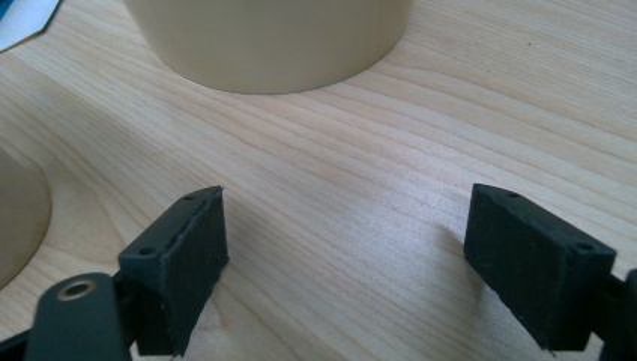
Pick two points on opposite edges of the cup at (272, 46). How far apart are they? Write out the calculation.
True span ≈ 10.3 cm
Edge pixels: (150, 46), (392, 46)
Apparent span = 392 - 150 = 242 px
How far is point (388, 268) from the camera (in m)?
0.10
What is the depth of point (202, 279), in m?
0.07
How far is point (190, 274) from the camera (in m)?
0.07
